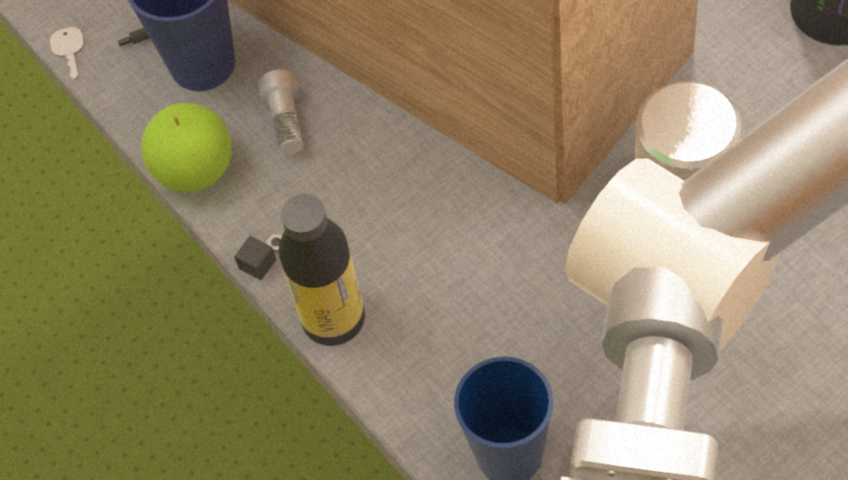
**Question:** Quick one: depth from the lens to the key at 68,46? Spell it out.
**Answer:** Five feet

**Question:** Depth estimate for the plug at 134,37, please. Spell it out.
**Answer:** Five feet

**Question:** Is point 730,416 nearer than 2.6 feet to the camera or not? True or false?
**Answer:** False

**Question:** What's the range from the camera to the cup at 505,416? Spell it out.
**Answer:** Four feet

